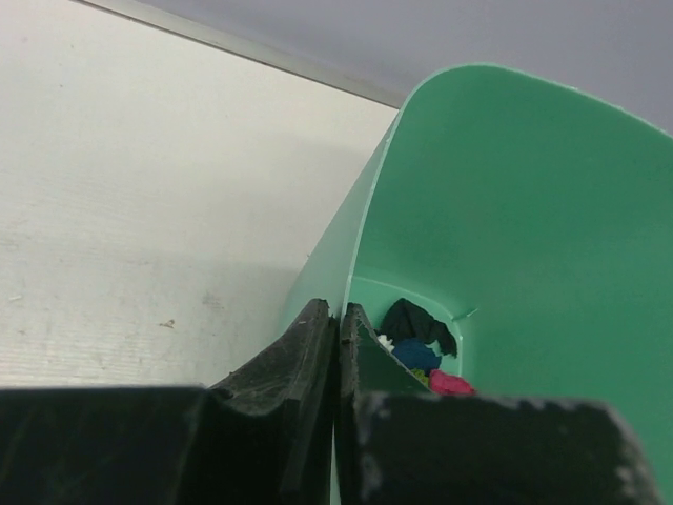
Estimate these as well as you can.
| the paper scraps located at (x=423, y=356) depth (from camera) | 38.0 cm |
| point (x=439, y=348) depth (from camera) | 39.5 cm |
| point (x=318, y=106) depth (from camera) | 50.1 cm |
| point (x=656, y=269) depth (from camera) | 26.3 cm |
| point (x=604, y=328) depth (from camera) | 29.3 cm |
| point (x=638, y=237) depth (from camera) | 26.3 cm |
